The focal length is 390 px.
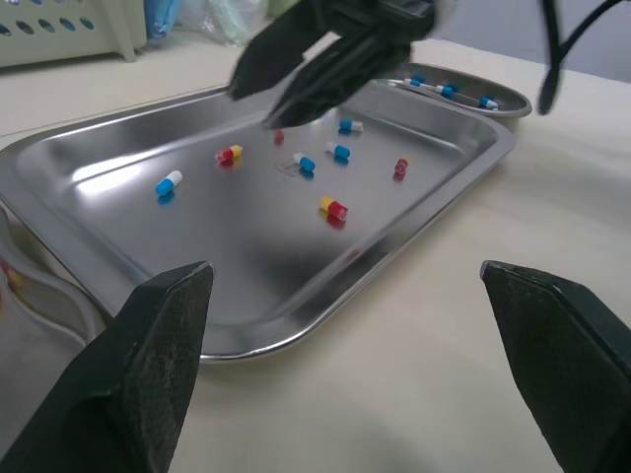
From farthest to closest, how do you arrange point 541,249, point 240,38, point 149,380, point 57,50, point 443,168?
point 240,38 → point 57,50 → point 443,168 → point 541,249 → point 149,380

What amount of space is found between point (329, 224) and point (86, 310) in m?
0.129

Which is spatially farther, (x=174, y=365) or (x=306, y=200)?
(x=306, y=200)

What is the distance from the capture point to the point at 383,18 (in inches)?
6.80

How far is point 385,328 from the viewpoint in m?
0.170

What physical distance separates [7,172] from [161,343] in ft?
0.662

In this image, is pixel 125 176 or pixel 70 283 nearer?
pixel 70 283

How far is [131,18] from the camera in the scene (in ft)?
1.449

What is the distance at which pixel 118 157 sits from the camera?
0.869 feet

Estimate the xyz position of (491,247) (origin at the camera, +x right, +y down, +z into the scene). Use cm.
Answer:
(9.9, 0.6, 22.2)

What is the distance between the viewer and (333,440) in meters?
0.131

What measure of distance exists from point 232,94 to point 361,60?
0.075 m

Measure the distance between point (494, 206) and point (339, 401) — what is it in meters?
0.180

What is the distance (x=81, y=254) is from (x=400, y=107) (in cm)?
29.0

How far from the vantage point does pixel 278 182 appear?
10.23 inches

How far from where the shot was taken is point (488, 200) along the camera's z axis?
0.264 m

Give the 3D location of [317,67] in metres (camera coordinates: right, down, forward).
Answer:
(0.000, -0.078, 0.179)

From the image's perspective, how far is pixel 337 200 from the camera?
0.247 metres

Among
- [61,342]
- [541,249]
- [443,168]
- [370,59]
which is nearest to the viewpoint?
[61,342]

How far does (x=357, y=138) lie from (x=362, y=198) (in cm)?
9.6

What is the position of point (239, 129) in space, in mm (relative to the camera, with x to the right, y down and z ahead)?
(-66, -89, 324)

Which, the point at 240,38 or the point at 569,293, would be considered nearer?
the point at 569,293

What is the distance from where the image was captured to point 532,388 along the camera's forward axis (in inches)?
3.15
